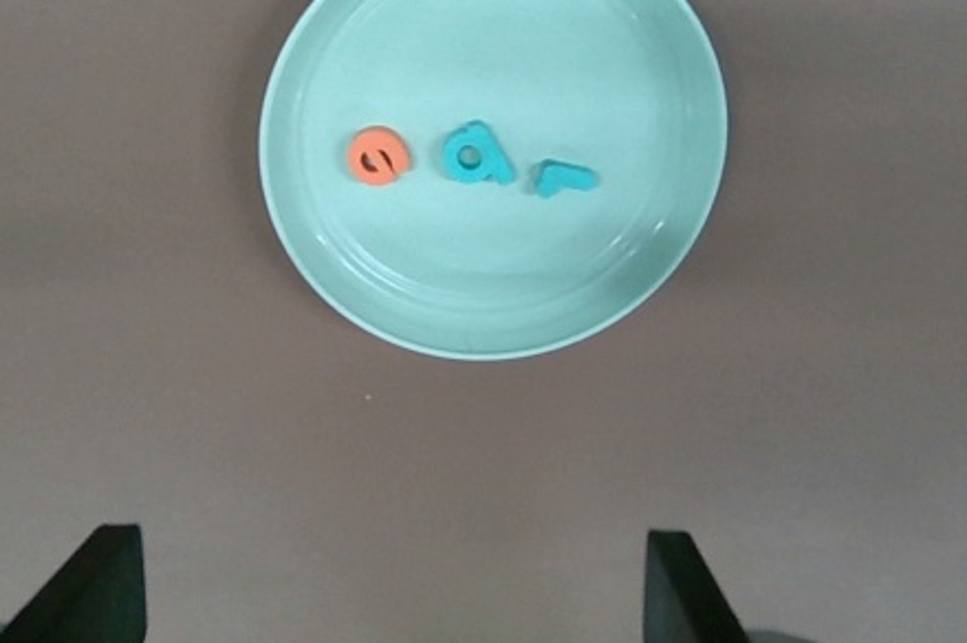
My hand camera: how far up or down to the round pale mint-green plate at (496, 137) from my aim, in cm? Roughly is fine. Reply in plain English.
Roughly 8 cm up.
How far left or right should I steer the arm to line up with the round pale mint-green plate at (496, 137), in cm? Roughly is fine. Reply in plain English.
Should be 3 cm right.
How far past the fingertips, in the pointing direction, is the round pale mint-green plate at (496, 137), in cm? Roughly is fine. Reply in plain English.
About 23 cm along the axis.
